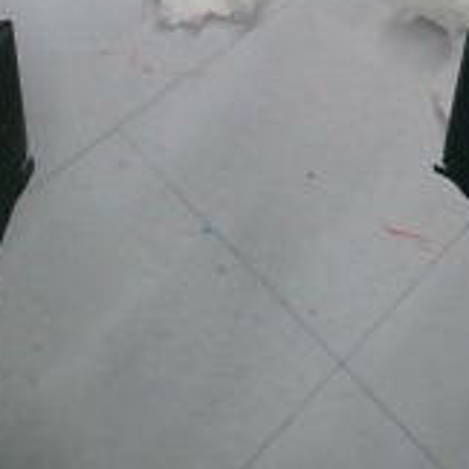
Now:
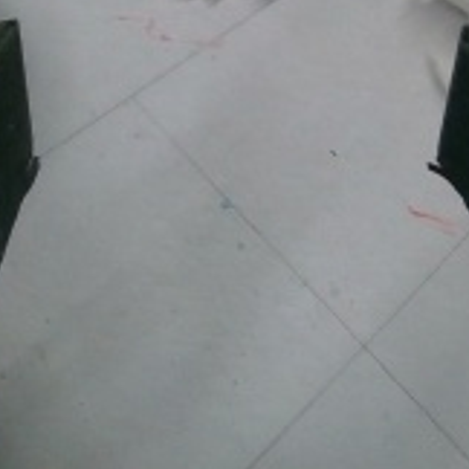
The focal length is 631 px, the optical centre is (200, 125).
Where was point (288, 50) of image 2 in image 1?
[267, 76]
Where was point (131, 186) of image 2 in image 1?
[116, 215]
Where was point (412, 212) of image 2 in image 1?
[389, 230]
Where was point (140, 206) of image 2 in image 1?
[124, 234]
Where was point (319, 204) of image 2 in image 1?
[298, 225]
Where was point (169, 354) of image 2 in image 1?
[152, 376]
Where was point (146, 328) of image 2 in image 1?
[130, 352]
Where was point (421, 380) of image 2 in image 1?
[397, 395]
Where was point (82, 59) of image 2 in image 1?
[69, 94]
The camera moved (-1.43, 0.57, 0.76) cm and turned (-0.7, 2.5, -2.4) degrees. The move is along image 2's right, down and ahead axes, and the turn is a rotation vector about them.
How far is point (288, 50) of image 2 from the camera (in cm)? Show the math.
Same point in image 1: (267, 76)
Lens distortion: small
With the camera's turn undone = (267, 76) rotated by (0.7, -2.5, 2.4) degrees = (241, 71)
Disparity in x = 241 - 288 = -47 px
Pixels from centre = 241 - 200 = 41 px
Depth = (focal length * move right - pixels from centre * move ahead) / disparity = (631 * (-1.43) - 41 * 0.76) / (-47) = (-902.33 - 31.16) / (-47) = -933.49 / (-47) = 19.9 cm
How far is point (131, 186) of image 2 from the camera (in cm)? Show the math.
Same point in image 1: (116, 215)
Lens distortion: small
With the camera's turn undone = (116, 215) rotated by (0.7, -2.5, 2.4) degrees = (84, 204)
Disparity in x = 84 - 131 = -47 px
Pixels from centre = 84 - 200 = -116 px
Depth = (focal length * move right - pixels from centre * move ahead) / disparity = (631 * (-1.43) - (-116) * 0.76) / (-47) = (-902.33 - (-88.16)) / (-47) = -814.17 / (-47) = 17.3 cm
